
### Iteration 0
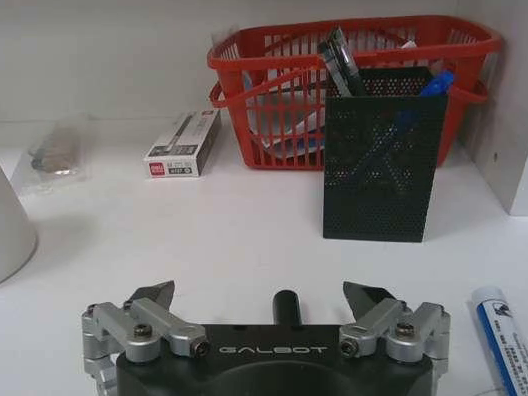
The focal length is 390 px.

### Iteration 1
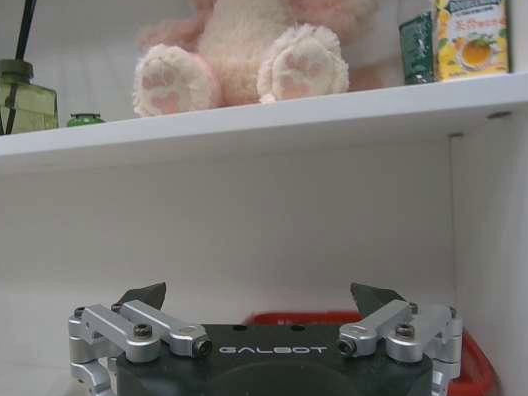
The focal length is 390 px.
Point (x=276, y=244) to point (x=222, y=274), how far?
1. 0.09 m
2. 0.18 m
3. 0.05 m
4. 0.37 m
1
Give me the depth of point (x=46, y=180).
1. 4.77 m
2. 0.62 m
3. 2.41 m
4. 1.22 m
2
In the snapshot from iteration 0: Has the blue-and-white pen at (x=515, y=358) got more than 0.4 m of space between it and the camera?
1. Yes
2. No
2
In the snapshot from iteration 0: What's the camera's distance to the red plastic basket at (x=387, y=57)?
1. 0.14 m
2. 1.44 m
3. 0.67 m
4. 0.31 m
4
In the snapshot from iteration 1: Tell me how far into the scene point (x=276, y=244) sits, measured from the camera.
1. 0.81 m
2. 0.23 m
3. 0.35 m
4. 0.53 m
4
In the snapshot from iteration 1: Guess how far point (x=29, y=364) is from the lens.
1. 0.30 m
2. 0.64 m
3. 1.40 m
2
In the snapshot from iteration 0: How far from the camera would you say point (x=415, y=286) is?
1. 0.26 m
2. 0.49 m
1
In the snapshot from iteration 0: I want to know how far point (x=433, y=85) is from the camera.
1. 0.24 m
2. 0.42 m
1
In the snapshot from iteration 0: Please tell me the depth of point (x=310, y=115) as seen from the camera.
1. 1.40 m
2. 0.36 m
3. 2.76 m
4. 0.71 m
2
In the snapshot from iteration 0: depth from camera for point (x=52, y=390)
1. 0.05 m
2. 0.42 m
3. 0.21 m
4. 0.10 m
3
